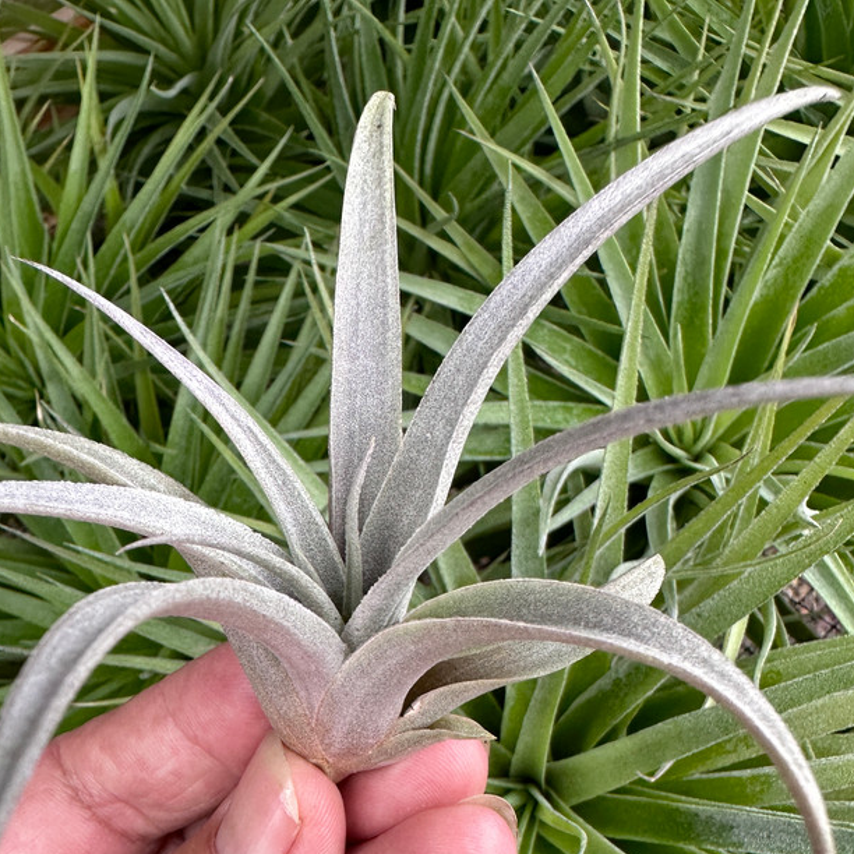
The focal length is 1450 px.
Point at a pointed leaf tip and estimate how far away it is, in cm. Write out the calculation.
Location: (367, 323)
Edge pixels: (342, 550), (381, 91)
Span in pixels = sqrt((381 - 342)**2 + (550 - 91)**2) = 461 px
True span ~ 6.0 cm
Distance from the camera = focal length * true span / span in pixels = 1450 * 6.0 / 461 = 18.9 cm
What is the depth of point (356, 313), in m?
0.188
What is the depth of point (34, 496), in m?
0.150
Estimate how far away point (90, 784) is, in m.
0.249
